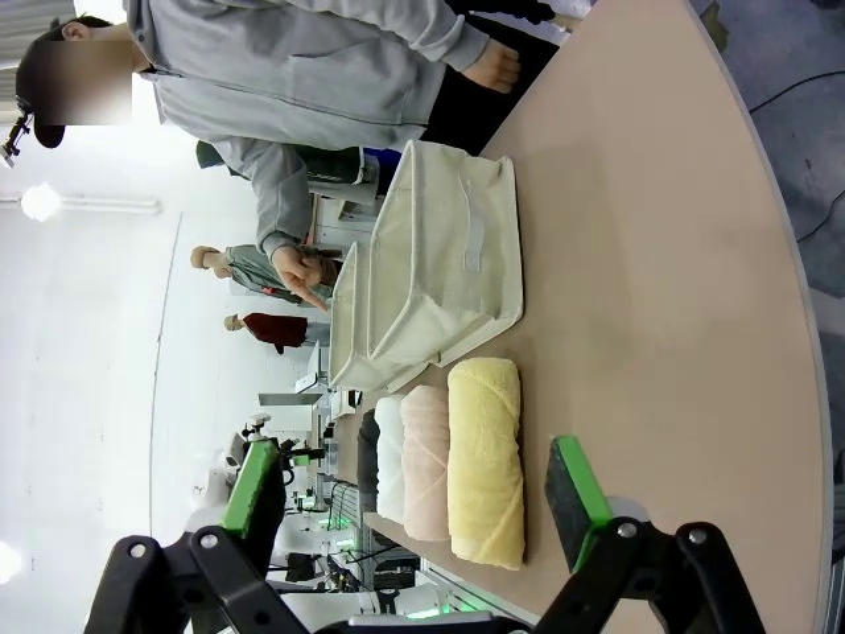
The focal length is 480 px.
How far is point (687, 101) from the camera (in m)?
0.301
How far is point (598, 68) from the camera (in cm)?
41.0
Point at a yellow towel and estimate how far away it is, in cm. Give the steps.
Pixel: (485, 469)
Opposite edges: (448, 463), (519, 463)
Size in the image = 519 - 448 = 71 px
True size ≈ 7.5 cm
Distance from the camera = focal length * true size / size in the image = 480 * 7.5 / 71 = 50.7 cm
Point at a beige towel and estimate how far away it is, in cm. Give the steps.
Pixel: (424, 408)
Opposite edges: (424, 386), (424, 540)
Size in the image = 540 - 386 = 154 px
True size ≈ 21.4 cm
Distance from the camera = focal length * true size / size in the image = 480 * 21.4 / 154 = 66.7 cm
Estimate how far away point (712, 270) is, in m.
0.284
